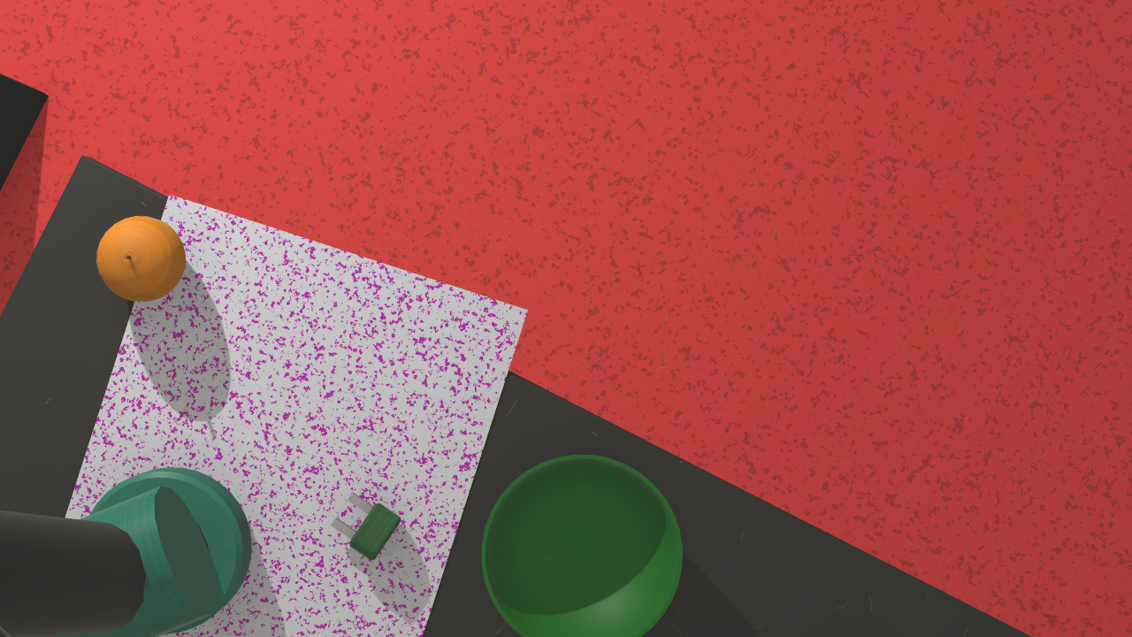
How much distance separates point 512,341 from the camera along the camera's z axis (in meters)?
1.042

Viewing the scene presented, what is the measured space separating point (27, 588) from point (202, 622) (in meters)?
0.308

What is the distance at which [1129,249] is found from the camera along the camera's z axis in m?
1.727

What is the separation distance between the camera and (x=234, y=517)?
1011 mm

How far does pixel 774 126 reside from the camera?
172.7 cm

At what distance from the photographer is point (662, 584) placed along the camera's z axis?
101.0 cm

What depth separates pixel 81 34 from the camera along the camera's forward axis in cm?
172.7

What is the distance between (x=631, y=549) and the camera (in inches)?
40.85

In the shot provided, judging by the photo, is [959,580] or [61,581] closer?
[61,581]

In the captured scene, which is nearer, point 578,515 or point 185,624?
point 185,624

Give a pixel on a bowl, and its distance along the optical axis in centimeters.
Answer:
[582,550], 103.9 centimeters

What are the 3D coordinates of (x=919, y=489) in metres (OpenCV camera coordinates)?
(0.431, 0.209, 1.728)

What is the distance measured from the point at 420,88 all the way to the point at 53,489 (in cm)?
82.0

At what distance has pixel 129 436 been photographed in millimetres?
1042

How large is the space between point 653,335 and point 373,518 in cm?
76.1

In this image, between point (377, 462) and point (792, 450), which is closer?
point (377, 462)

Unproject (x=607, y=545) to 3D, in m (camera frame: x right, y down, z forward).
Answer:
(0.030, 0.166, 1.039)

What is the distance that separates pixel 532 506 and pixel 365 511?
121mm
